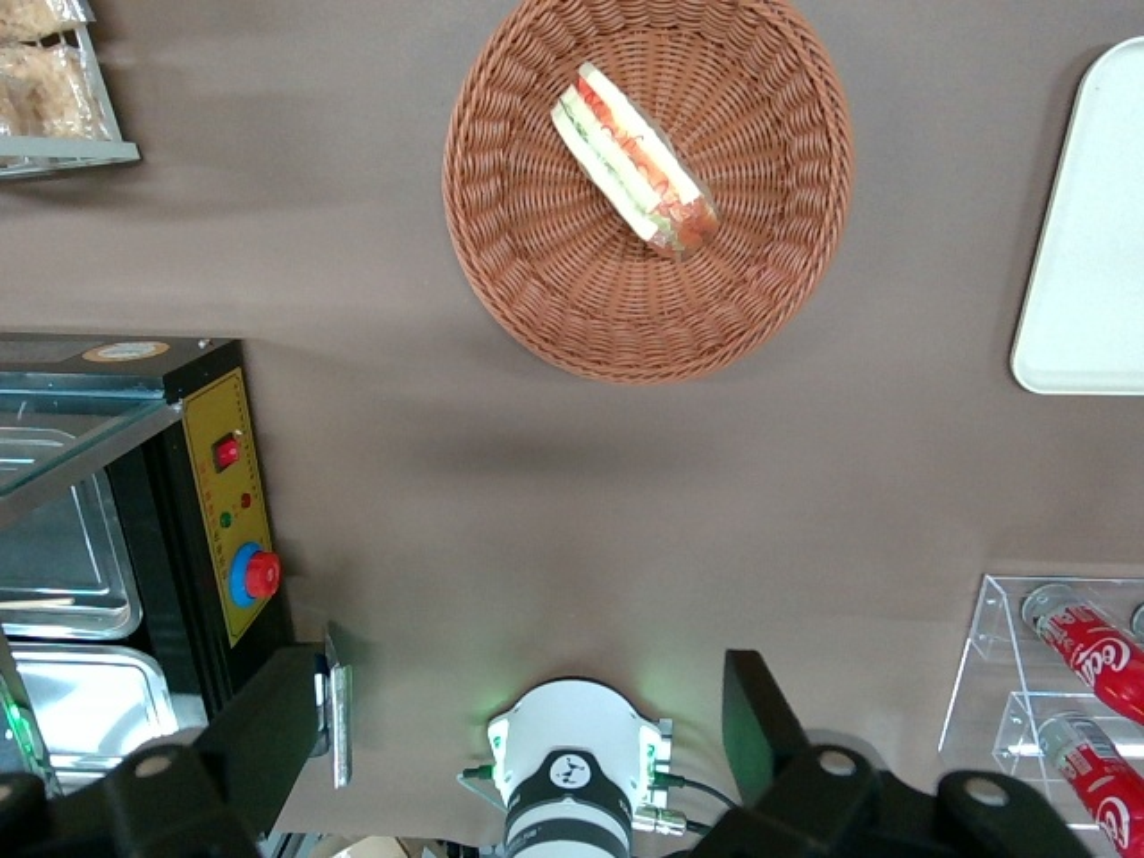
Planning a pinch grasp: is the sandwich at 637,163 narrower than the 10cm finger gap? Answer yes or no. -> yes
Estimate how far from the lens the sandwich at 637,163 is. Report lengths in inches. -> 17.6
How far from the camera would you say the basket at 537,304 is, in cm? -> 55.9
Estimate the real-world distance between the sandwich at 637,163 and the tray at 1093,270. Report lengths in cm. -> 39.5
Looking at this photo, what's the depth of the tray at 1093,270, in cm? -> 55.5
